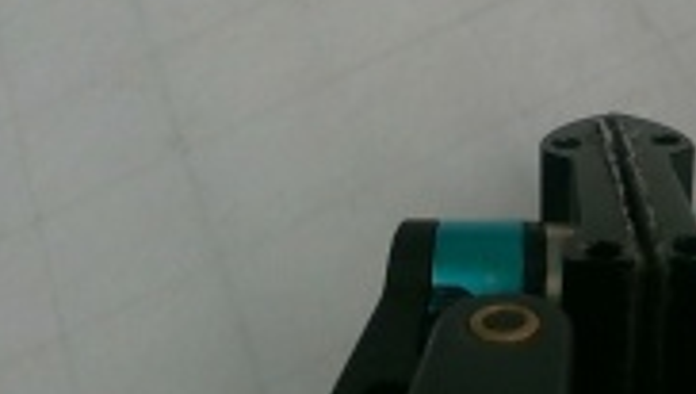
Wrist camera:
[request] Can you tell how far pixel (143, 158) is from the camera?
(A) 133 mm
(B) 76 mm
[reply] (A) 133 mm
[request] Find the distance between pixel (143, 158) and pixel (273, 74).
(A) 46 mm
(B) 91 mm
(C) 23 mm
(D) 183 mm
[reply] (C) 23 mm
[request] Which of these two is further from the camera: pixel (388, 13), pixel (537, 281)?
(A) pixel (388, 13)
(B) pixel (537, 281)
[reply] (A) pixel (388, 13)
[request] What's the camera's distance to pixel (273, 74)?
(A) 22 mm
(B) 133 mm
(C) 72 mm
(D) 40 mm
[reply] (B) 133 mm
[request] Estimate, in the real 3D scene, the distance from pixel (537, 281) to pixel (315, 342).
(A) 88 mm
(B) 22 mm
(C) 176 mm
(D) 44 mm
[reply] (D) 44 mm
